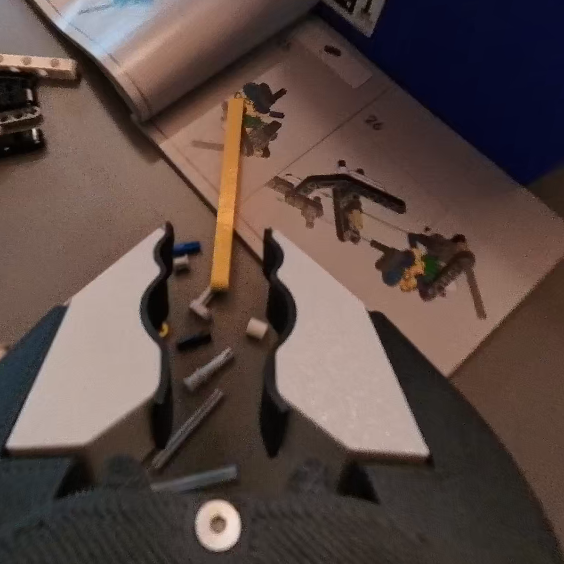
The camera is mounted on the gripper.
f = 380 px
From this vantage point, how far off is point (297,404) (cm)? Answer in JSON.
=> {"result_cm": 7.3}
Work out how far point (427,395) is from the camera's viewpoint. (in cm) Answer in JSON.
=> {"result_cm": 7.9}
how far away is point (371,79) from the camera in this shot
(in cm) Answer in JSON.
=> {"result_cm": 21.8}
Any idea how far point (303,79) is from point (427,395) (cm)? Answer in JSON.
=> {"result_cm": 18.9}
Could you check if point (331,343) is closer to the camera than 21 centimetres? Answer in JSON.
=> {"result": true}
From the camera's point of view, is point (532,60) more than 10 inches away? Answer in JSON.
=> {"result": false}
